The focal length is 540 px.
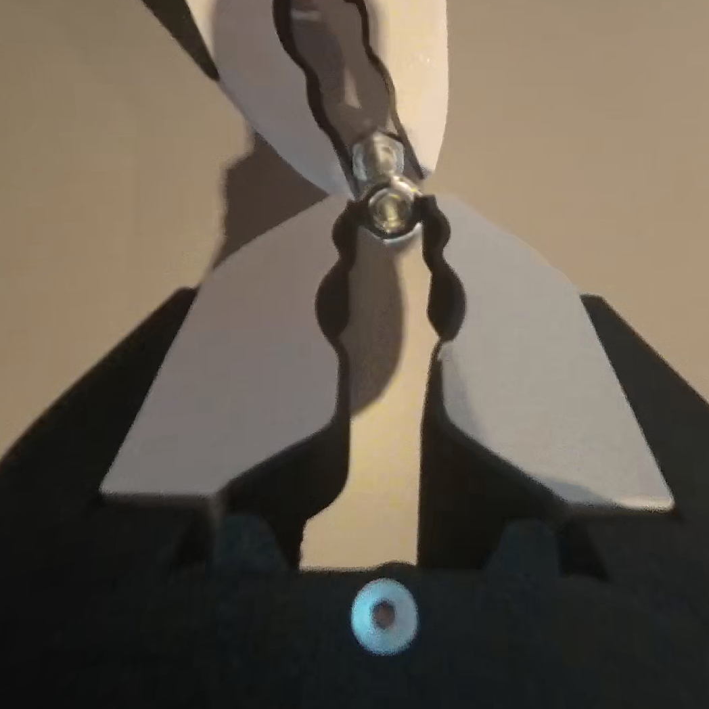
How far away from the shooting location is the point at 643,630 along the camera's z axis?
53 mm

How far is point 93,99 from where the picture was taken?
0.266 metres

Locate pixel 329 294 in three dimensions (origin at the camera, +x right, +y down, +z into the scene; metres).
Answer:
(-0.004, -0.012, 0.097)

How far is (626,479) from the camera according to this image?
68mm

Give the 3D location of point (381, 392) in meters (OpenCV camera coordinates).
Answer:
(0.016, 0.016, 0.304)

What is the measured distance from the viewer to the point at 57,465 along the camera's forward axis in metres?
0.072

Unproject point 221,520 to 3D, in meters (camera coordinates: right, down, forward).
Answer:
(-0.015, 0.017, 0.068)

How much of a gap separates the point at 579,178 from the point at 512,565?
27.4 centimetres

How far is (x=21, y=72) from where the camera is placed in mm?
262

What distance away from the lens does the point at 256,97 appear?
0.493ft

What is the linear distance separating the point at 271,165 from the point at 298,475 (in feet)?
0.774

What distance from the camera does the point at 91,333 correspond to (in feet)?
0.959

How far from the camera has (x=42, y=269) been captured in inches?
11.19

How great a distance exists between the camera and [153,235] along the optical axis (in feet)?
0.926
